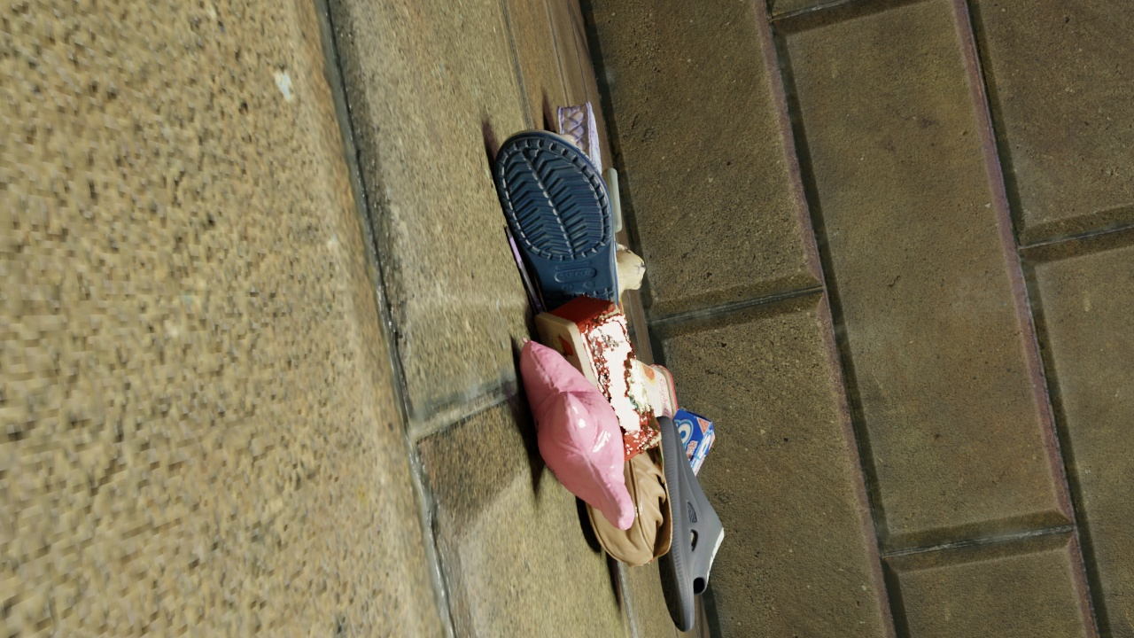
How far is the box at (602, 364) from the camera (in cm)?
84.7
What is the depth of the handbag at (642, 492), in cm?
95.6
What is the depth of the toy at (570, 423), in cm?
73.9
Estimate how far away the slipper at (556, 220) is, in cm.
86.2
